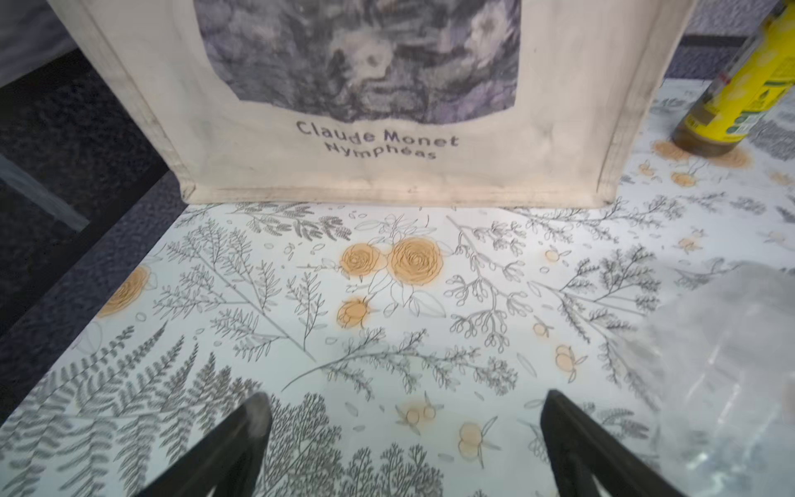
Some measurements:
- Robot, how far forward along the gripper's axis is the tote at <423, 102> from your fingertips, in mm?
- About 98 mm
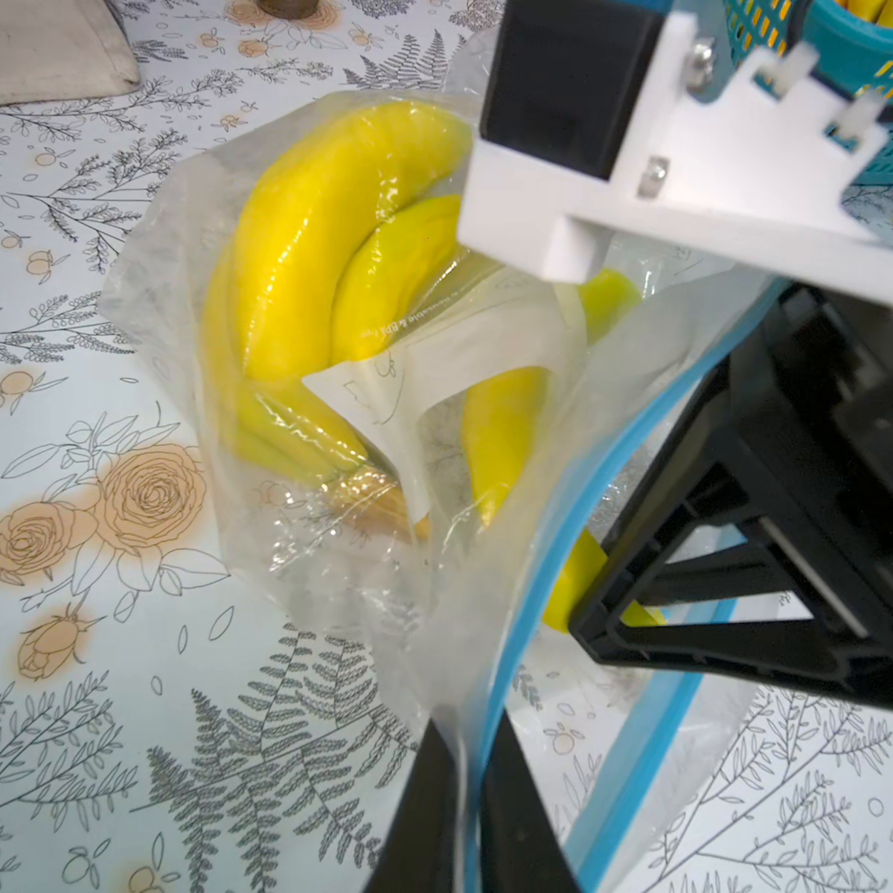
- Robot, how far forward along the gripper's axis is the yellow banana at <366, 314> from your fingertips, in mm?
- About 113 mm
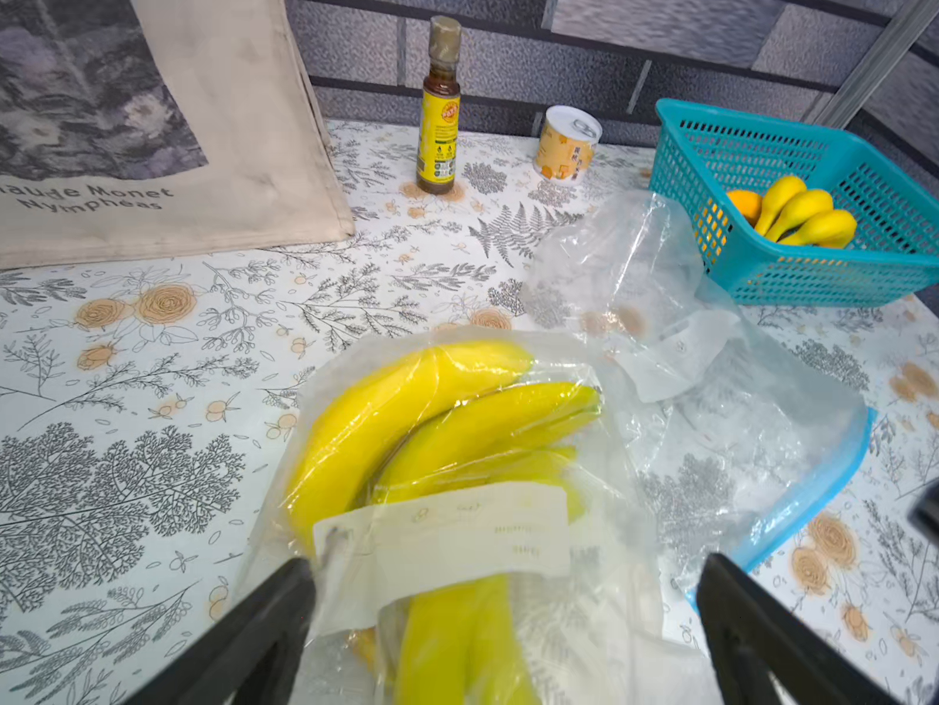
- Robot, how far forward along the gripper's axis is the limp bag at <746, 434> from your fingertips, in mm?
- About 228 mm
